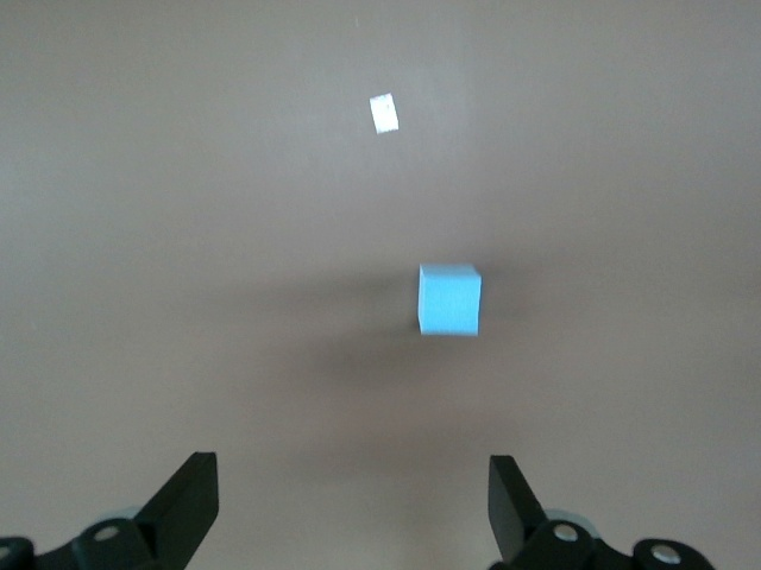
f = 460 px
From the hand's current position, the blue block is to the right.
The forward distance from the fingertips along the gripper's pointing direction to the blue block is 0.304 metres.
